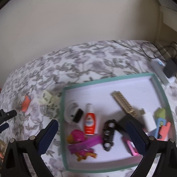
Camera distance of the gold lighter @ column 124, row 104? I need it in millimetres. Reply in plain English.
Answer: From where the picture was taken, the gold lighter @ column 124, row 104 is about 192 millimetres away.
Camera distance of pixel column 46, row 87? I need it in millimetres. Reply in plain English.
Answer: From where the picture was taken, pixel column 46, row 87 is about 311 millimetres away.
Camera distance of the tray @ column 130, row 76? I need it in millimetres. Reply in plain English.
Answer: From where the picture was taken, the tray @ column 130, row 76 is about 223 millimetres away.
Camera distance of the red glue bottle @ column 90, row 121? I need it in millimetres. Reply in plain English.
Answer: From where the picture was taken, the red glue bottle @ column 90, row 121 is about 183 millimetres away.
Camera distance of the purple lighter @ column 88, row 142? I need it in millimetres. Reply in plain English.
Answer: From where the picture was taken, the purple lighter @ column 88, row 142 is about 149 millimetres away.
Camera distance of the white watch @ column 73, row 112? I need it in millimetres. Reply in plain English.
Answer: From where the picture was taken, the white watch @ column 73, row 112 is about 193 millimetres away.
